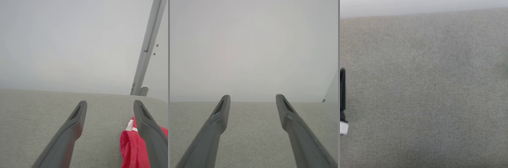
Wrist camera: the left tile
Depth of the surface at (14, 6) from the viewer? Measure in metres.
Approx. 0.406 metres
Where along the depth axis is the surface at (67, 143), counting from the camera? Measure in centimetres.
Approx. 7.1 centimetres
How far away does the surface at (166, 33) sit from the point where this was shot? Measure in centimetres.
Approx. 42.4 centimetres
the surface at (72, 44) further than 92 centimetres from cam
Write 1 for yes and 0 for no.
0
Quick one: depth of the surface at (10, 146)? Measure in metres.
Approx. 0.271 metres
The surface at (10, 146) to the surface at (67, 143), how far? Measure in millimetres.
Approx. 264 millimetres
